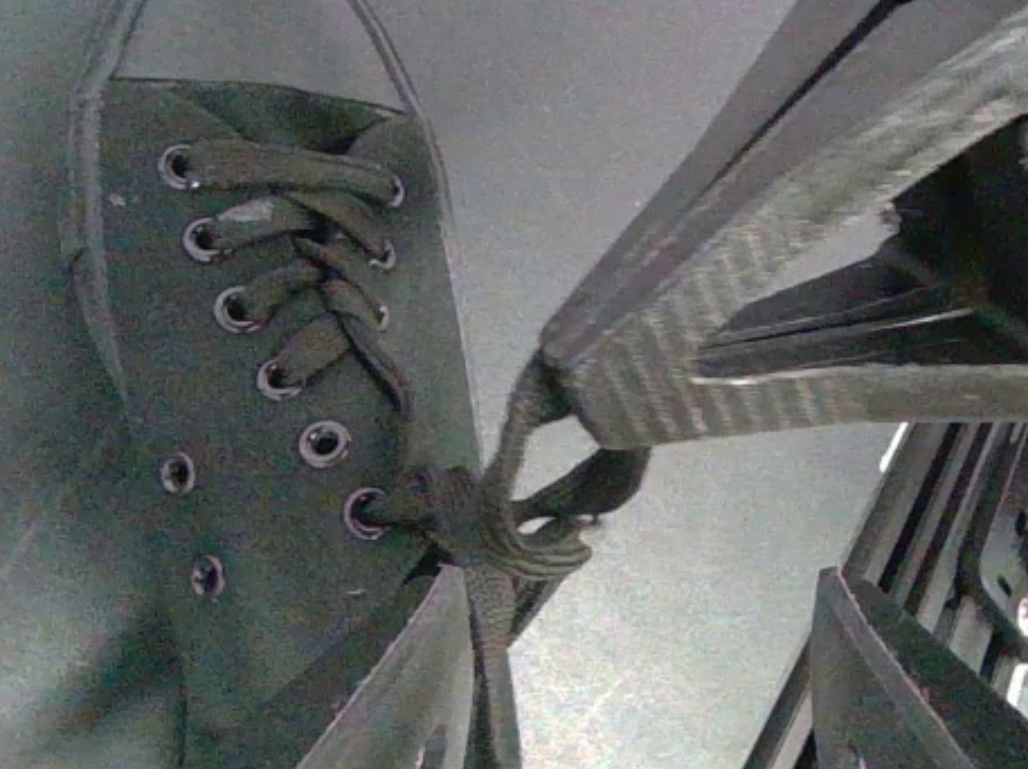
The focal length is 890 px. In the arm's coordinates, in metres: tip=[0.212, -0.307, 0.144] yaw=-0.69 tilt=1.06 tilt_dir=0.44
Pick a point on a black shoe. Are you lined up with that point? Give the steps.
Black shoe: pixel (250, 360)
Where the gripper would land if it went straight down: (264, 687)
Offset right in the picture: about -0.027 m
Offset up in the picture: about 0.056 m
Picture right, in the arm's axes = (cos(yaw), sin(yaw)) = (cos(-0.69), sin(-0.69)) = (0.771, -0.637)
Picture up, in the arm's axes = (-sin(yaw), cos(yaw)) = (0.637, 0.771)
Move = offset right * picture right + offset up * picture up = -0.027 * (0.771, -0.637) + 0.056 * (0.637, 0.771) = (0.015, 0.060) m
Target = tip + move = (0.212, -0.307) + (0.015, 0.060) = (0.227, -0.247) m
Distance to move = sqrt(0.015^2 + 0.060^2) = 0.062 m
Lined up (within 0.02 m)? 0.062 >= 0.02, so no
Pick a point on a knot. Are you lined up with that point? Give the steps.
Knot: pixel (451, 520)
Where the gripper would land if it went straight down: (264, 687)
Offset right in the picture: about 0.008 m
Offset up in the picture: about 0.026 m
Picture right, in the arm's axes = (cos(yaw), sin(yaw)) = (cos(-0.69), sin(-0.69)) = (0.771, -0.637)
Picture up, in the arm's axes = (-sin(yaw), cos(yaw)) = (0.637, 0.771)
Move = offset right * picture right + offset up * picture up = 0.008 * (0.771, -0.637) + 0.026 * (0.637, 0.771) = (0.023, 0.015) m
Target = tip + move = (0.212, -0.307) + (0.023, 0.015) = (0.235, -0.292) m
Distance to move = sqrt(0.023^2 + 0.015^2) = 0.027 m
Lined up (within 0.02 m)? 0.027 >= 0.02, so no
